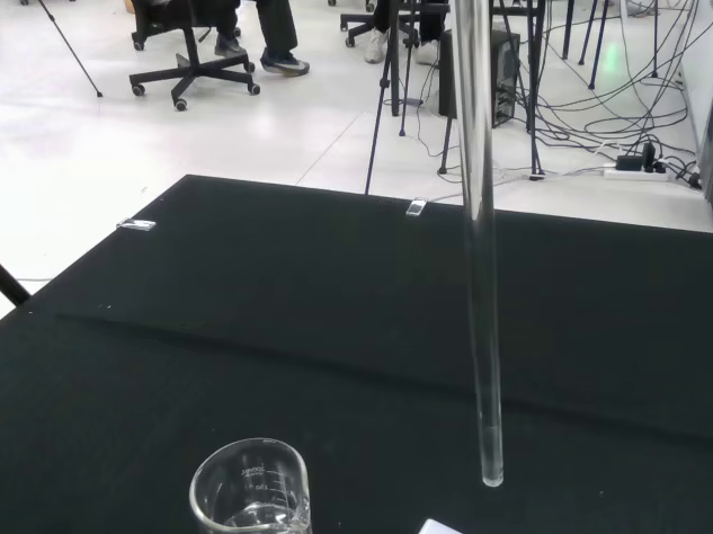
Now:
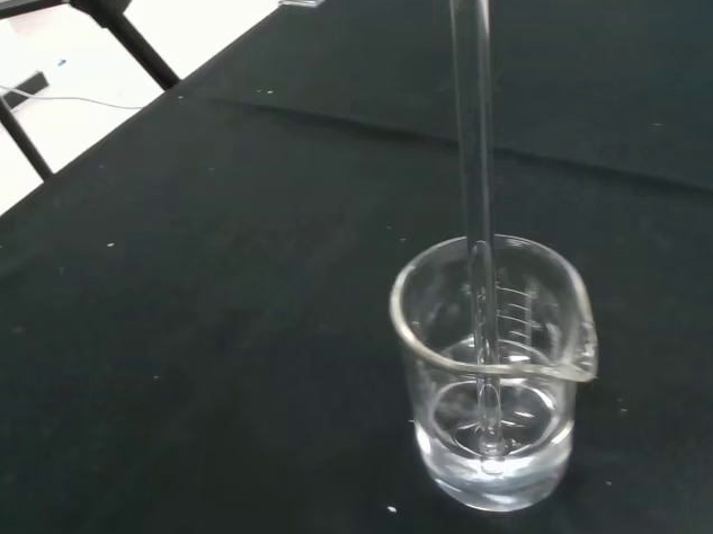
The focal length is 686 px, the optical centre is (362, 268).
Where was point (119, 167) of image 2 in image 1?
out of view
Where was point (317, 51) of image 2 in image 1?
[148, 270]
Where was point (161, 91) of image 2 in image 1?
[13, 307]
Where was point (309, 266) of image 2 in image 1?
[138, 456]
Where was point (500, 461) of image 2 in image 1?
out of view
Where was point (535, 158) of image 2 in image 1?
[311, 358]
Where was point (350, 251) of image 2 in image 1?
[171, 442]
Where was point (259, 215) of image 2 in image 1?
[98, 416]
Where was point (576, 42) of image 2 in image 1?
[344, 264]
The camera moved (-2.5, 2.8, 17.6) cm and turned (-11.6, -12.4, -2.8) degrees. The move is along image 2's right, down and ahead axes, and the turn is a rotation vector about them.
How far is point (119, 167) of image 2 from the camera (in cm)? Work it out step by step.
In image 1: out of view, so can't triangulate
Depth by eye ~ 52.0 cm
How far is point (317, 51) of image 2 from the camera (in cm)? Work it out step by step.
In image 1: (148, 270)
Lens distortion: small
With the camera's turn undone = (148, 270) rotated by (11.6, 12.4, 2.8) degrees = (304, 125)
Disparity in y = 125 - 51 = 74 px
Pixels from centre = 125 - 268 = -143 px
Depth = (focal length * move down - pixels from centre * move ahead) / disparity = (686 * 2.8 - (-143) * 17.6) / 74 = (1920.8 - (-2516.8)) / 74 = 4437.6 / 74 = 60.0 cm
